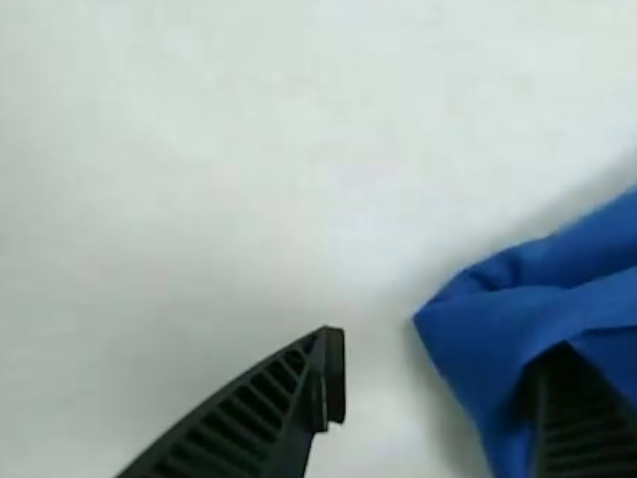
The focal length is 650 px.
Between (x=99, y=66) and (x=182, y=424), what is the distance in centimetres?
6.9

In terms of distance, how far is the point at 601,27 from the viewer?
0.11m

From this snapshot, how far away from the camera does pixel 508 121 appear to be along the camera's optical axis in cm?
12.0

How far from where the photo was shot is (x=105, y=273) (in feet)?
0.46

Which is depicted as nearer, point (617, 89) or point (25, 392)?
point (617, 89)

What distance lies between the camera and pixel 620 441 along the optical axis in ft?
0.30

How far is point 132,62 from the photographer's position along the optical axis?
126mm

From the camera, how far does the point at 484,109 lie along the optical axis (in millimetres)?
120

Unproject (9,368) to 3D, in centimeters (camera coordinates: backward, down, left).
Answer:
(-15.0, 2.9, 6.8)

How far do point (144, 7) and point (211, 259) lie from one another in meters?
0.05

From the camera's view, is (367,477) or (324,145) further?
(367,477)

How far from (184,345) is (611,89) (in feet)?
0.33

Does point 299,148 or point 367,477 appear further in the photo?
point 367,477

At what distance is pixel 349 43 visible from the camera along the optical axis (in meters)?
0.12

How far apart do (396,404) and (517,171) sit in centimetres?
5.8

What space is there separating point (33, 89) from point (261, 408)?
75 mm

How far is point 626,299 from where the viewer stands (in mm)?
114

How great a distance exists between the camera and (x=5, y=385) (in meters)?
0.15

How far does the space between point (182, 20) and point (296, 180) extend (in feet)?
0.12

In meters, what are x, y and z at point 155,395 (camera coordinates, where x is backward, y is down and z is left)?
(-0.149, 0.035, 0.036)

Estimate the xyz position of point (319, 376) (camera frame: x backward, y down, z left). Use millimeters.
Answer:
(-118, 25, 0)
